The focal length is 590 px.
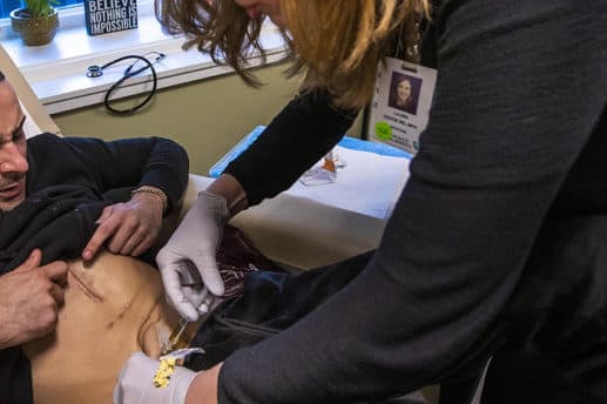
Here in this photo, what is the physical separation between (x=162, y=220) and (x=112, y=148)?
10.0 inches

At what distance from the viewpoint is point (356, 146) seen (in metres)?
1.99

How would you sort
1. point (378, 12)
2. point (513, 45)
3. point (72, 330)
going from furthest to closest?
1. point (72, 330)
2. point (378, 12)
3. point (513, 45)

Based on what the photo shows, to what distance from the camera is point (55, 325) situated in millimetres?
988

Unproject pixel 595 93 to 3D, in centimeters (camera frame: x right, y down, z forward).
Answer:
(24, -9, 53)

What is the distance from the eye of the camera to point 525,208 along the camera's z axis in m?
0.57

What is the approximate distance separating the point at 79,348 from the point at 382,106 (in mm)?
640

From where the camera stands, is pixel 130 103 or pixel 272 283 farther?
pixel 130 103

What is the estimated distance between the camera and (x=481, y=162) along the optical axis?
544 millimetres

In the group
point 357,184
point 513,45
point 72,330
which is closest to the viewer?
point 513,45

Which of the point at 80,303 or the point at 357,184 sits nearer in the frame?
the point at 80,303

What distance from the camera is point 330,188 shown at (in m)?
1.73

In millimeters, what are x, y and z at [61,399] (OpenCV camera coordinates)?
(-397, 323, 953)

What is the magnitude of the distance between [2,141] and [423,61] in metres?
0.72

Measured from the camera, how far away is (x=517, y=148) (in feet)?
1.76

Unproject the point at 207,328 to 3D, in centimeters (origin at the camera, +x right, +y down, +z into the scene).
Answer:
(-17, 21, 100)

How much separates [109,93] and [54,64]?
0.71 feet

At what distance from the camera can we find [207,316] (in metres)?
1.03

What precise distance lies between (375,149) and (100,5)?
3.46ft

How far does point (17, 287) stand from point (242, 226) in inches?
19.1

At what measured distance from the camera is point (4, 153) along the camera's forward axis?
0.98 m

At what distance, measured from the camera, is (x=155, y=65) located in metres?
1.85

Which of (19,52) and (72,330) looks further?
(19,52)
